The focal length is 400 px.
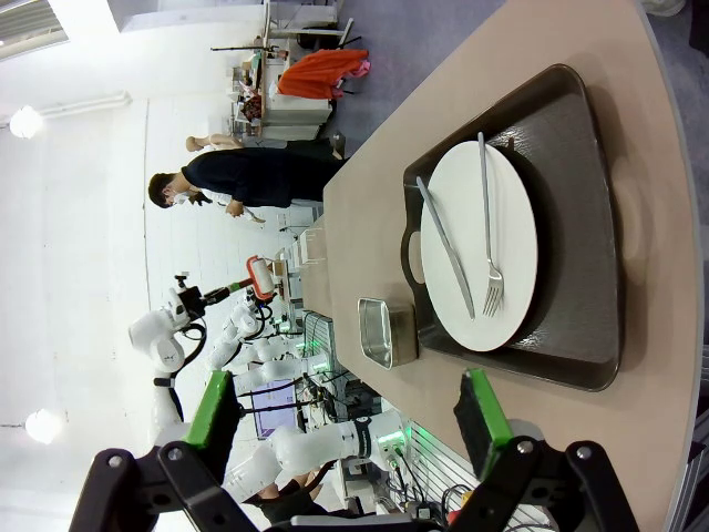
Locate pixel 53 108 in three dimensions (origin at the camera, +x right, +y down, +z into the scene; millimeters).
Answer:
(-3339, -1821, 3257)

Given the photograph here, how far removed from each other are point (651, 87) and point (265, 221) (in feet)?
13.273

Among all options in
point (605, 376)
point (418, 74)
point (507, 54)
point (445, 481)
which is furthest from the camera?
point (418, 74)

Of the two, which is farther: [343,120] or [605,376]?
[343,120]

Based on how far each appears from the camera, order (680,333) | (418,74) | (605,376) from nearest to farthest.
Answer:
(680,333) → (605,376) → (418,74)

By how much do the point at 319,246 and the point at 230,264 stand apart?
6.748ft

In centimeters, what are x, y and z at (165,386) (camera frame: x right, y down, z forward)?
(-52.5, 31.1, 99.1)

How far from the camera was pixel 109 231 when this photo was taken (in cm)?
357.2

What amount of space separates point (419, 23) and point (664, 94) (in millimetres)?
2456

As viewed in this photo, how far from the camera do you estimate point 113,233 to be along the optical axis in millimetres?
3589

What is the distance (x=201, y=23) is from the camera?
3.148m

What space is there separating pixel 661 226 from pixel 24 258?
4817 millimetres

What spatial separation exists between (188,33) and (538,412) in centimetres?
419.4

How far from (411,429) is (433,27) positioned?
7.046 feet

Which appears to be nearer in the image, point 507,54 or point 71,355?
point 507,54

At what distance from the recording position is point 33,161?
3246mm

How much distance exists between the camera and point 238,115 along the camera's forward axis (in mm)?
3781

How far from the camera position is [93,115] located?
3471 mm

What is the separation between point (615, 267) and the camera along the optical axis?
0.278 metres

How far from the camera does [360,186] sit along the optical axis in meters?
0.963

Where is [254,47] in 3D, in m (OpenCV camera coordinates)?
(-0.986, -2.181, 3.373)

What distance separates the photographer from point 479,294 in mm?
490

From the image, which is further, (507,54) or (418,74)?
(418,74)
